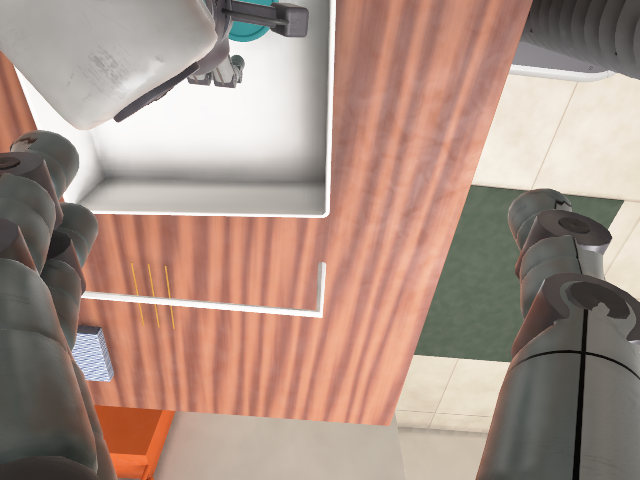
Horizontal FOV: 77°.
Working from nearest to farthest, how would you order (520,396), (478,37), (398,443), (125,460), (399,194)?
1. (520,396)
2. (478,37)
3. (399,194)
4. (125,460)
5. (398,443)

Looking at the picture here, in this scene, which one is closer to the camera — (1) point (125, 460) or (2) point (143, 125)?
(2) point (143, 125)

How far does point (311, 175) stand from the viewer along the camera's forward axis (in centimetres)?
63.1

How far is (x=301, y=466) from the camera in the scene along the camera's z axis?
1639mm

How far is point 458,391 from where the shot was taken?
2.094 metres

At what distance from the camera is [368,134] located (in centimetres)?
60.0

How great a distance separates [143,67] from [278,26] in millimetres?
150

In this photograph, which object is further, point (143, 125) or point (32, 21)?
point (143, 125)

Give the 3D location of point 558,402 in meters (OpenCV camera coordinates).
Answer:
(0.036, 0.024, 0.060)

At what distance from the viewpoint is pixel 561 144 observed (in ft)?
4.478

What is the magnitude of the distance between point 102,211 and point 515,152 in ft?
4.278

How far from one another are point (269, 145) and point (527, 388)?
0.576 metres

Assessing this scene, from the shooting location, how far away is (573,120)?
1.320 meters

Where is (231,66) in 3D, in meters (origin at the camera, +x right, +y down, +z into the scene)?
(-0.075, -0.146, 0.339)

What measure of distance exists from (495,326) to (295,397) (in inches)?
48.17

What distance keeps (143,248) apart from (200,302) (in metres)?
0.267

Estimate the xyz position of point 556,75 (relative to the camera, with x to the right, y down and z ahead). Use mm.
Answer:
(593, -413, 1008)

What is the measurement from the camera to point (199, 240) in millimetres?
708

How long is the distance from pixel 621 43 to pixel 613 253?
53.91 inches

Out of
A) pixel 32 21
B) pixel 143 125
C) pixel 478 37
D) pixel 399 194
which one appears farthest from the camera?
pixel 399 194

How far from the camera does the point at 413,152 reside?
615 mm

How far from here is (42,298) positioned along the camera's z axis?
0.064m

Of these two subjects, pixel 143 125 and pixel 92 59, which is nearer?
pixel 92 59
